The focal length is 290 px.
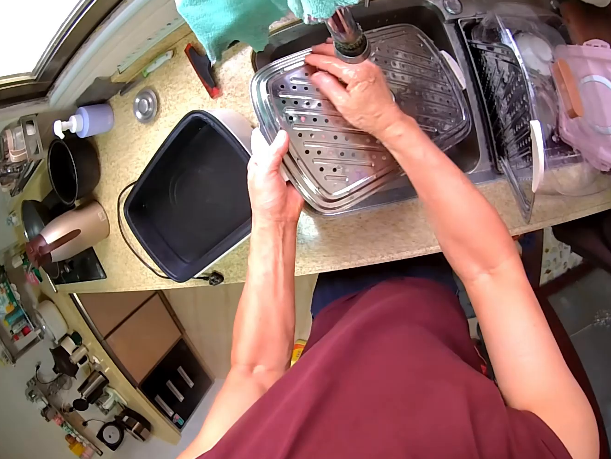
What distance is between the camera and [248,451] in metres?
0.195

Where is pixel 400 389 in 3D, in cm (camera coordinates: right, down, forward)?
(8.8, 14.7, 22.2)

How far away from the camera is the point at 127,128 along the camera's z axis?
59.6 centimetres

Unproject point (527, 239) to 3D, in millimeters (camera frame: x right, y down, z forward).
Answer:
(1179, 62, 1171)

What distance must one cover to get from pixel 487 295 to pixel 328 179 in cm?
24.8

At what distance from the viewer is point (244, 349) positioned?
0.359 m

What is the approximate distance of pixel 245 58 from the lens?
46.4cm

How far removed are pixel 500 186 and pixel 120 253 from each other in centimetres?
104.1

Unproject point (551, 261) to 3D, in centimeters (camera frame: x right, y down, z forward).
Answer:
(133.8, 18.4, 110.7)

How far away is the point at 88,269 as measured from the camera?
1.915m

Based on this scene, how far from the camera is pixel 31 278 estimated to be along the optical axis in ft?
3.991

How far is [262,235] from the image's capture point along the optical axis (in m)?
0.363

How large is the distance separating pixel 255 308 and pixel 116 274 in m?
0.772

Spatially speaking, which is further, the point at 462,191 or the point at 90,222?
the point at 90,222

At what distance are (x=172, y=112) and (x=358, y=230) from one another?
1.569 ft

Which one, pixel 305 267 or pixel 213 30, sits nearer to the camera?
pixel 213 30

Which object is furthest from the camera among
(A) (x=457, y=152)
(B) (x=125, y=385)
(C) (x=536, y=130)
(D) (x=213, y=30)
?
(B) (x=125, y=385)

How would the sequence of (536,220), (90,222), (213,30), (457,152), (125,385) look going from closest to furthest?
(213,30) < (536,220) < (457,152) < (90,222) < (125,385)

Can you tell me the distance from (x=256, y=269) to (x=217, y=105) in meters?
0.355

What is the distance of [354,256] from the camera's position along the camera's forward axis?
0.574 meters

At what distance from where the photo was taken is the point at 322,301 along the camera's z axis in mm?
659

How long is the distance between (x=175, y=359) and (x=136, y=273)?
1508mm

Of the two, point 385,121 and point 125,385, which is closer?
point 385,121
